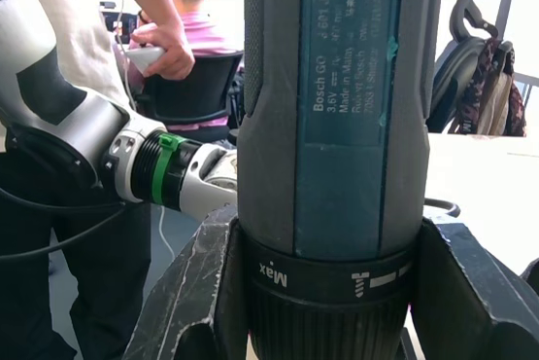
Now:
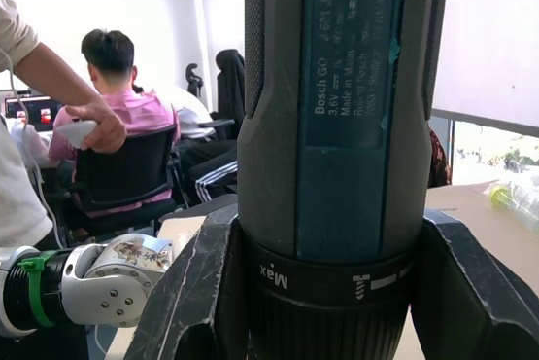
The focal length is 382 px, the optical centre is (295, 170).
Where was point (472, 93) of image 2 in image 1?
out of view
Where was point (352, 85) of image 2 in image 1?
moved
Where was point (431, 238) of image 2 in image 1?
on the gripper
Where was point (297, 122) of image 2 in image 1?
moved
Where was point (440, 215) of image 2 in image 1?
on the gripper
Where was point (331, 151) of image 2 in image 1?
moved
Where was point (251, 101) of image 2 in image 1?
on the gripper
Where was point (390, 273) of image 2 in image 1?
on the gripper
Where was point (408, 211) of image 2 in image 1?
on the gripper
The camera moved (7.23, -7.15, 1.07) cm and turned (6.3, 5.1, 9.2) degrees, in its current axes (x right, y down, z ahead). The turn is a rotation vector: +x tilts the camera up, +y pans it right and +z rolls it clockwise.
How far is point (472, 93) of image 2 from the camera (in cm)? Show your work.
In image 1: out of view, so can't triangulate
Depth ≈ 113.5 cm
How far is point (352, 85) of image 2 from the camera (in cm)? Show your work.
In image 1: it moved, so can't triangulate
Depth ≈ 6.1 cm
